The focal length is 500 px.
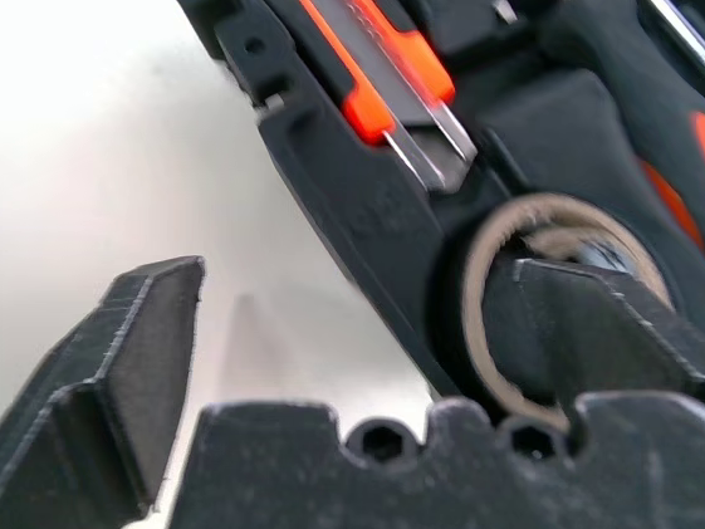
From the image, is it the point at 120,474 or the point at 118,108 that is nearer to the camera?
the point at 120,474

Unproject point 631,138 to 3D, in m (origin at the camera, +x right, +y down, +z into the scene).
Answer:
(0.071, -0.032, 0.129)

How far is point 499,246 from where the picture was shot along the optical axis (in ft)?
0.380

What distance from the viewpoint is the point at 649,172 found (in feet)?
0.418

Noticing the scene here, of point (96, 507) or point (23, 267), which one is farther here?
point (23, 267)

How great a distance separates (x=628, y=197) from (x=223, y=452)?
0.115m

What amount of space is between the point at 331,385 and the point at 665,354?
73mm

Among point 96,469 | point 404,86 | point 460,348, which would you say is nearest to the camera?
point 96,469

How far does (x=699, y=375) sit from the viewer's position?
0.063 m

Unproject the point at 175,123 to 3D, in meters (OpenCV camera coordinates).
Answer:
(-0.049, -0.039, 0.135)

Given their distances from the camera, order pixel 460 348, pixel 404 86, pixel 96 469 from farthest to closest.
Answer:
pixel 404 86 → pixel 460 348 → pixel 96 469

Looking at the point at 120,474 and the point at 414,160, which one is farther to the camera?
the point at 414,160

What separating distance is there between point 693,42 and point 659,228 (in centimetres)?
6.0

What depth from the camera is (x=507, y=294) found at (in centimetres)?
11.6

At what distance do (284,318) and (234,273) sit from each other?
17 mm

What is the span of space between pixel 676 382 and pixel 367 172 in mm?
75

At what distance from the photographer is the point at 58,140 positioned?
131mm

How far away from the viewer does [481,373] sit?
10.4cm

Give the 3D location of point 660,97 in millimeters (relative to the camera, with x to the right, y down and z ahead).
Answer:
(78, -42, 128)

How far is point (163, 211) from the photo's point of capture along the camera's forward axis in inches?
5.05

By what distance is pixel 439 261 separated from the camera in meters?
0.115

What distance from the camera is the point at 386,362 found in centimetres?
12.3

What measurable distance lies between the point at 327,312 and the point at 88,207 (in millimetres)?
69
